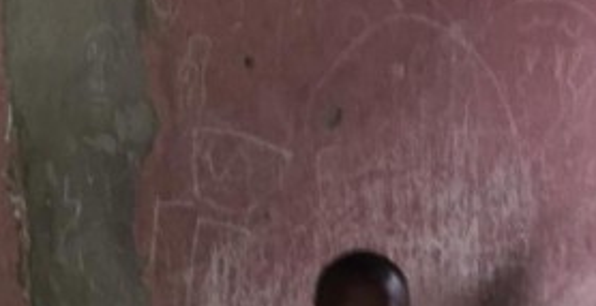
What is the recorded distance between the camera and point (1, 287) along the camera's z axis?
9.06 ft

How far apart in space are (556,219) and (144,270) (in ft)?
5.05

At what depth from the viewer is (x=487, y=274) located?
159 inches

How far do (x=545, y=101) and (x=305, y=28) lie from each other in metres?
0.98

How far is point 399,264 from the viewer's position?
372cm

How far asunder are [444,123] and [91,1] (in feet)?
3.91

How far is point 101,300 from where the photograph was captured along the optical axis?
116 inches

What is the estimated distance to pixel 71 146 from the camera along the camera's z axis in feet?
9.35

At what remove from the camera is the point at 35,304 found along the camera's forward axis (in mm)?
2840

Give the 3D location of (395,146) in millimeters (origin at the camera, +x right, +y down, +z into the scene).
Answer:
(218, -14, 3652)

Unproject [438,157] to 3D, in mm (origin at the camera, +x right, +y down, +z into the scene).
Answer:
(325, 10, 3790)

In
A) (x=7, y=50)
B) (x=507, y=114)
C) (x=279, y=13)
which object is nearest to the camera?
(x=7, y=50)

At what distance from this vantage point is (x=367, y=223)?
3.60 meters

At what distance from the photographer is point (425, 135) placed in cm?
373

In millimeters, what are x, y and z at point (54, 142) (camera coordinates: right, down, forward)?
(-425, -19, 2817)

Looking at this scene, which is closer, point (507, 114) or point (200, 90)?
point (200, 90)

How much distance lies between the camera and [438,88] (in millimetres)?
3746

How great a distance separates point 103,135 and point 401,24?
3.06 feet

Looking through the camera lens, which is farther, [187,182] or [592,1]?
[592,1]

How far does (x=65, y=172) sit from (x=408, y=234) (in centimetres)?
112

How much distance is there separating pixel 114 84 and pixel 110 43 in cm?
8

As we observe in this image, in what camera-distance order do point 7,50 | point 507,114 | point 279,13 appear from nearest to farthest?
1. point 7,50
2. point 279,13
3. point 507,114

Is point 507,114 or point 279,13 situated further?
point 507,114
